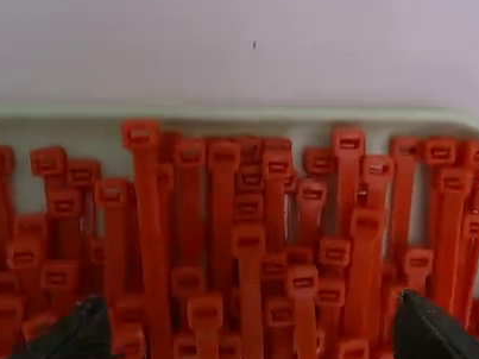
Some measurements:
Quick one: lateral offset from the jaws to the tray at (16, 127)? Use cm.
For the tray at (16, 127): 6.9 centimetres to the left.
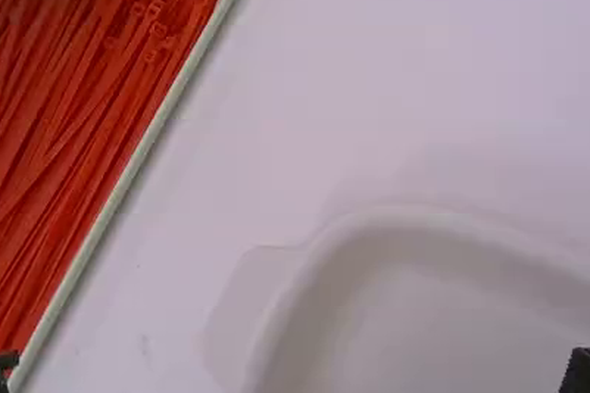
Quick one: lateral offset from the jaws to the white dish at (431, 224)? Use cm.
For the white dish at (431, 224): 5.7 centimetres to the right.
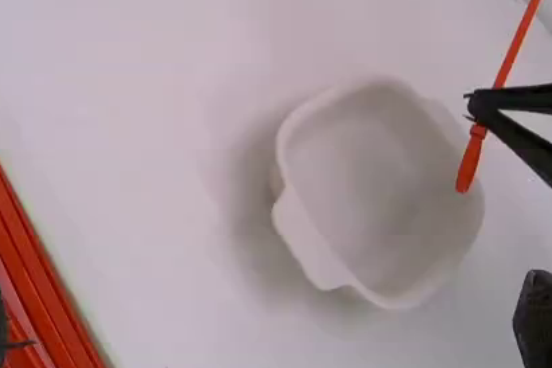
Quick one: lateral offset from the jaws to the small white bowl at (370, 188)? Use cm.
For the small white bowl at (370, 188): 8.5 centimetres to the right.
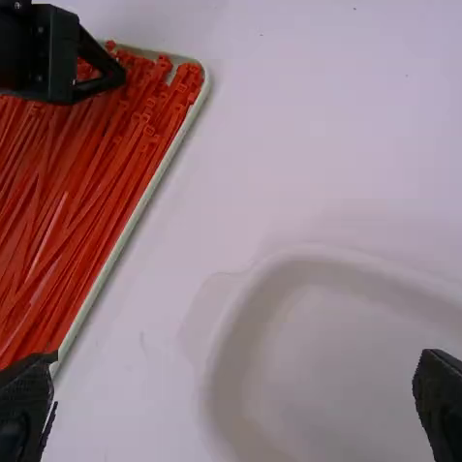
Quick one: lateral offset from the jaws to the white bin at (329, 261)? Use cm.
For the white bin at (329, 261): 5.8 centimetres to the right.
